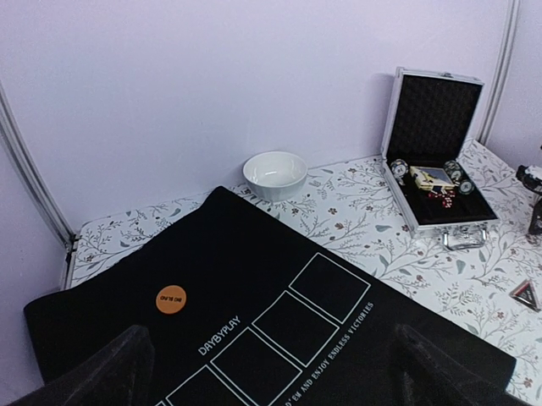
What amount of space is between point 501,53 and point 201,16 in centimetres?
81.4

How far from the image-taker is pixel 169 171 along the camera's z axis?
0.531m

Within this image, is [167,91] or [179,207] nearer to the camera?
[167,91]

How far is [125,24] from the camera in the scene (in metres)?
0.345

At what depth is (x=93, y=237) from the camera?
499mm

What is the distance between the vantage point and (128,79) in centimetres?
40.0

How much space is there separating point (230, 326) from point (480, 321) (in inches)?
14.77

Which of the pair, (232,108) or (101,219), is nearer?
(232,108)

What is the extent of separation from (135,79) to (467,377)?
1.657 ft

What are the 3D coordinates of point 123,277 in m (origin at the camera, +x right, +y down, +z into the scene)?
(-0.241, 0.128, 0.423)

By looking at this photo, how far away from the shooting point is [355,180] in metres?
0.598

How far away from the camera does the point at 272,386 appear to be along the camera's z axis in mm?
299

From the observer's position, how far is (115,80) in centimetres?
39.4

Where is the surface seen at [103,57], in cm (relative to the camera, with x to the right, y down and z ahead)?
(-25.9, -22.3, 36.3)

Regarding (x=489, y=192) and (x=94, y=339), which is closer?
(x=94, y=339)

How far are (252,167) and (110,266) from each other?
1.066 ft

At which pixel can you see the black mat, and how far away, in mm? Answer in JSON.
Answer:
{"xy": [254, 279], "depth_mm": 417}

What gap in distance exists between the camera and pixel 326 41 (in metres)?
0.462
